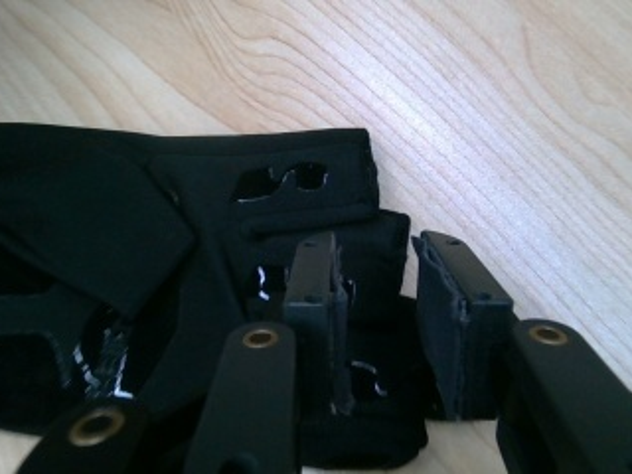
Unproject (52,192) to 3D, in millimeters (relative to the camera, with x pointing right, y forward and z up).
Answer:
(-79, 132, 13)

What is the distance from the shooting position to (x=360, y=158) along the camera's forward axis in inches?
4.78

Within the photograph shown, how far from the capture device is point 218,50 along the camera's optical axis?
0.542ft

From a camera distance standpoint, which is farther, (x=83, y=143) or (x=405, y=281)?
(x=83, y=143)

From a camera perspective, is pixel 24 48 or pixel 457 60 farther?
pixel 24 48

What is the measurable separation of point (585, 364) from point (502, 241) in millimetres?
75

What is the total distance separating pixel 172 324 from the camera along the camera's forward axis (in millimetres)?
113

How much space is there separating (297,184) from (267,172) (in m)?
0.010

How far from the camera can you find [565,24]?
14.6 cm

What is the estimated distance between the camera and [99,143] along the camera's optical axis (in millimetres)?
142

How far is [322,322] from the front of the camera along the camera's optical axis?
2.89 inches

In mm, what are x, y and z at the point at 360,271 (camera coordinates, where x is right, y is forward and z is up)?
(11, 109, -9)

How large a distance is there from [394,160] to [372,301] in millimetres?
57

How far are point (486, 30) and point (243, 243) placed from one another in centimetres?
11.6

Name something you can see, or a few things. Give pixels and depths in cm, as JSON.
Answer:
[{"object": "fabric", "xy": [121, 245], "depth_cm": 12.2}]

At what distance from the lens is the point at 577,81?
0.459ft

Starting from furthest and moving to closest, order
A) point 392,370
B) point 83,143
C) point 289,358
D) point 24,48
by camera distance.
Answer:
point 24,48 > point 83,143 > point 392,370 > point 289,358

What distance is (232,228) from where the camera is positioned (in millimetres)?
121
